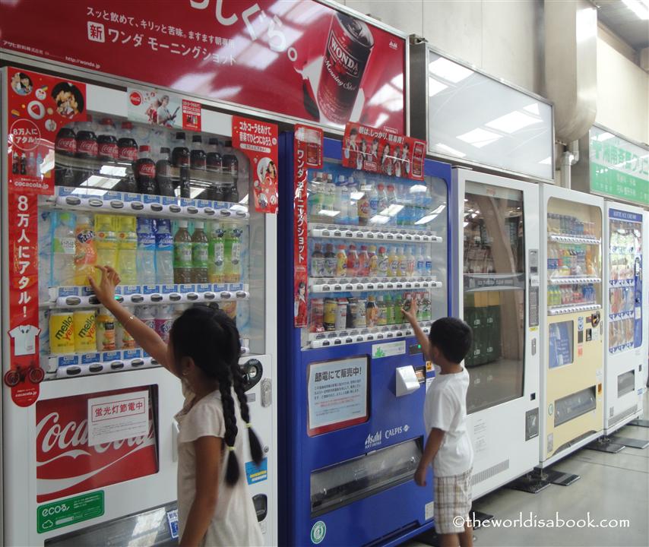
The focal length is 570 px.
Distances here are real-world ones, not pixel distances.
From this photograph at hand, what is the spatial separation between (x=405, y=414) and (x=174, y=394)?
1.49 metres

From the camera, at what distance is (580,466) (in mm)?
4734

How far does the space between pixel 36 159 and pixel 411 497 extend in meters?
2.55

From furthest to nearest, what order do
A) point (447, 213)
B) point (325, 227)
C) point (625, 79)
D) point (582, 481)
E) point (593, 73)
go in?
point (625, 79) > point (593, 73) > point (582, 481) > point (447, 213) > point (325, 227)

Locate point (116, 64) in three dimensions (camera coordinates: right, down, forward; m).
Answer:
(-0.82, -0.82, 2.26)

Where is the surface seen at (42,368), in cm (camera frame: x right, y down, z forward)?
(-92, 31, 188)

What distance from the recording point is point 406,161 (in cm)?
320

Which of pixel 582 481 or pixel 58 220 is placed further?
pixel 582 481

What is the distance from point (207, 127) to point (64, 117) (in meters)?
0.55

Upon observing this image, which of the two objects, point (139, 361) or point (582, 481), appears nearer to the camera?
point (139, 361)

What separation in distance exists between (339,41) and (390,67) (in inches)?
18.3

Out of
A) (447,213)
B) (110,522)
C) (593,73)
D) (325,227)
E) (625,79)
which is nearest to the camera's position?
(110,522)

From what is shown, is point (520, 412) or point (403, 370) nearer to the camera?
point (403, 370)

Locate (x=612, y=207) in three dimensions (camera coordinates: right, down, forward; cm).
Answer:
(277, -64, 554)

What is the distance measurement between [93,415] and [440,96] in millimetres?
3036

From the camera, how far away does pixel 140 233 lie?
2273 mm

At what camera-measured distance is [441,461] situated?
2768 mm

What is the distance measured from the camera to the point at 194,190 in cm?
244

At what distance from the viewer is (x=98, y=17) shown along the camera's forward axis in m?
2.21

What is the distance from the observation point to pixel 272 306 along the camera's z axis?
2533 millimetres

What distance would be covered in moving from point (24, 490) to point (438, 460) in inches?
70.7

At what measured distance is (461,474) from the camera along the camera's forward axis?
278 cm

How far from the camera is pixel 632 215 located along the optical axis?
6.00 m
